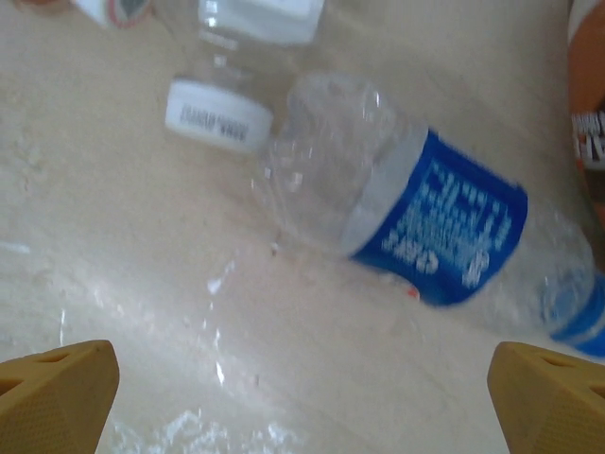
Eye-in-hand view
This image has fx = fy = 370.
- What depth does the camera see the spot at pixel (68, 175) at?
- Its depth is about 175 millimetres.
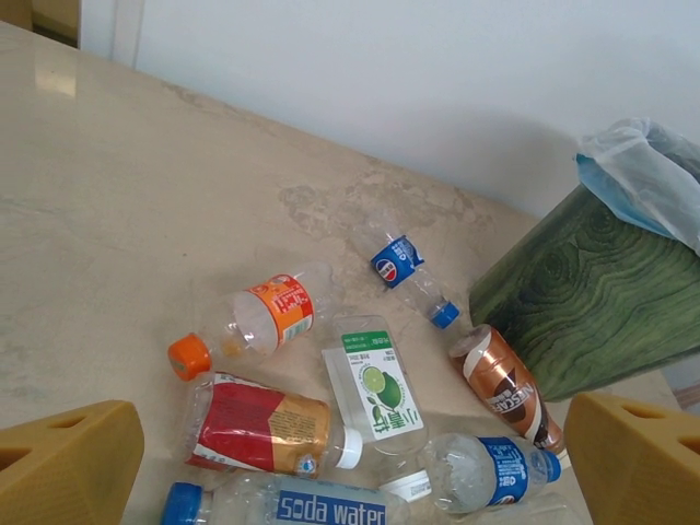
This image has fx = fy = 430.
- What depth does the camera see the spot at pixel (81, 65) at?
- Its depth is about 480 millimetres.
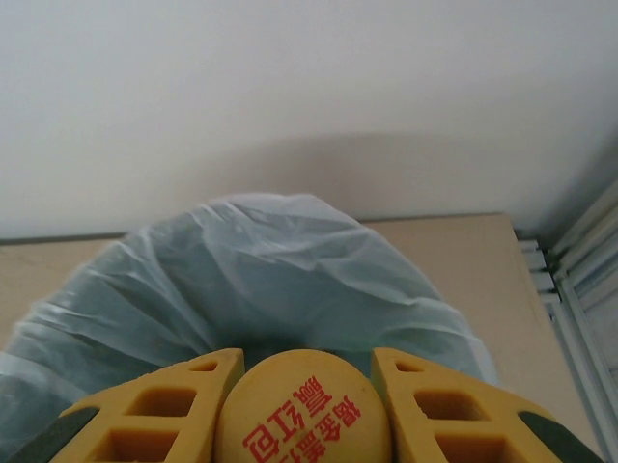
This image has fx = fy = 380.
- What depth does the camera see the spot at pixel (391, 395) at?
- Its depth is about 68 millimetres.
